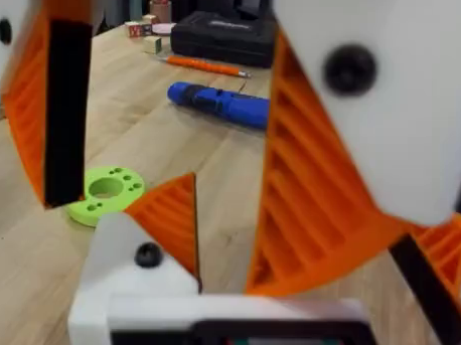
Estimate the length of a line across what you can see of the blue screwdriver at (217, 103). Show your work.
Physical size ≈ 4.1 cm
Edge pixels: (215, 116), (220, 90)
Apparent size = sqrt((220 - 215)^2 + (116 - 90)^2) = 26 px
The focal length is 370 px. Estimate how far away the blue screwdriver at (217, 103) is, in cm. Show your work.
Distance from the camera = focal length * physical size / apparent size = 370 * 4.1 / 26 = 58.3 cm
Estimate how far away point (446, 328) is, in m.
0.11
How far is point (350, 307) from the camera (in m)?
0.08
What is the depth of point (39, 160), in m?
0.17
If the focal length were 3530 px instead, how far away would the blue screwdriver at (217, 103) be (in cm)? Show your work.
Distance from the camera = focal length * physical size / apparent size = 3530 * 4.1 / 26 = 556.7 cm
